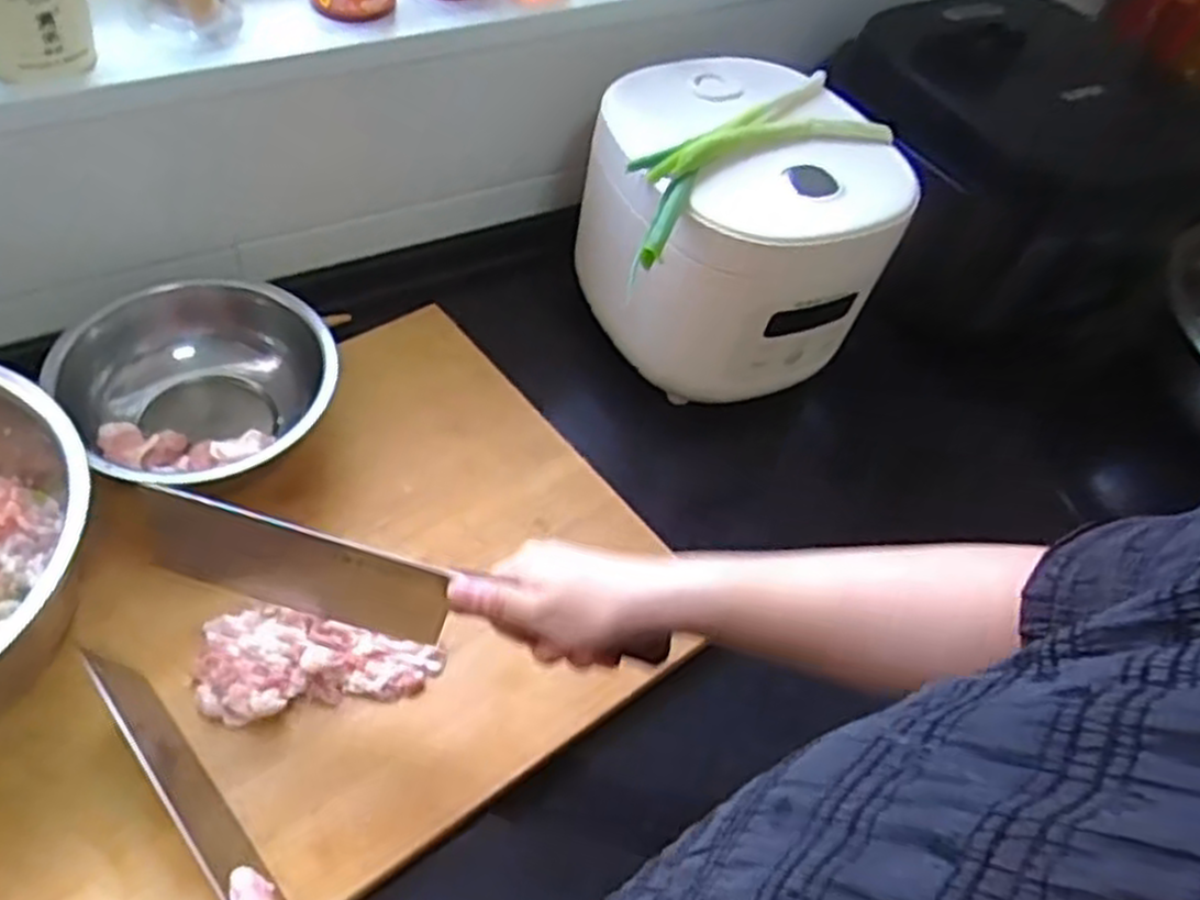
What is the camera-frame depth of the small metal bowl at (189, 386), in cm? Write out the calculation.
Opposite edges: (40, 384), (338, 384)
Physical size across the line of sight ≈ 22.5 cm
Size in the image = 338 - 40 = 298 px
Focal length ≈ 880 px
Depth = focal length * physical size / size in the image = 880 * 22.5 / 298 = 66.4 cm
